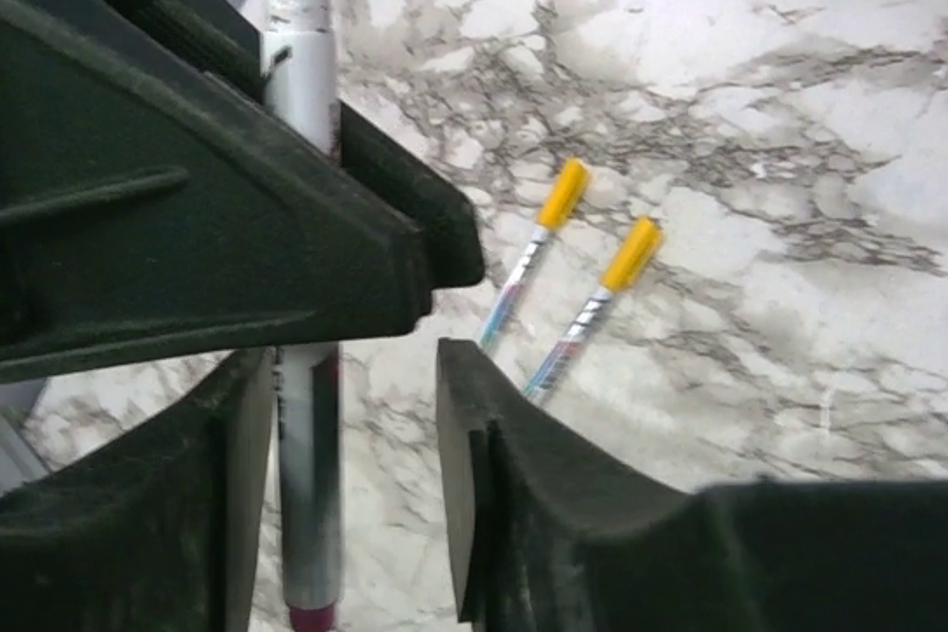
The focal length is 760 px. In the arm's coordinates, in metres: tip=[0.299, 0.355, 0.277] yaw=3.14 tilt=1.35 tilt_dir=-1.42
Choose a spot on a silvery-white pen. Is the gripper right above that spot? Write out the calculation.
Silvery-white pen: pixel (297, 44)
Going straight down, the gripper lands at: (358, 353)
Offset right in the image ≈ 0.033 m, ignoring height (the point only appears left of the landing spot because of the viewpoint)
Offset up in the image ≈ 0.019 m
Image right, in the arm's axes = (cos(yaw), sin(yaw)) = (cos(3.14), sin(3.14)) = (-1.000, 0.002)
Image up, in the arm's axes = (-sin(yaw), cos(yaw)) = (-0.002, -1.000)
Move = offset right * image right + offset up * image up = 0.033 * (-1.000, 0.002) + 0.019 * (-0.002, -1.000) = (-0.033, -0.019) m
Goal = tip + move = (0.299, 0.355) + (-0.033, -0.019) = (0.266, 0.336) m
Distance to move = sqrt((-0.033)^2 + (-0.019)^2) = 0.038 m
Lined up (within 0.02 m)? 0.038 >= 0.02, so no
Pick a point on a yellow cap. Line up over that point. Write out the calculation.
Yellow cap: pixel (570, 184)
Going straight down, the gripper lands at: (358, 353)
Offset right in the image ≈ -0.032 m, ignoring height (the point only appears right of the landing spot because of the viewpoint)
Offset up in the image ≈ 0.166 m
Image right, in the arm's axes = (cos(yaw), sin(yaw)) = (cos(3.14), sin(3.14)) = (-1.000, 0.002)
Image up, in the arm's axes = (-sin(yaw), cos(yaw)) = (-0.002, -1.000)
Move = offset right * image right + offset up * image up = -0.032 * (-1.000, 0.002) + 0.166 * (-0.002, -1.000) = (0.032, -0.166) m
Goal = tip + move = (0.299, 0.355) + (0.032, -0.166) = (0.331, 0.189) m
Distance to move = sqrt(0.032^2 + (-0.166)^2) = 0.169 m
Lined up before moving (within 0.02 m)? 0.169 >= 0.02, so no
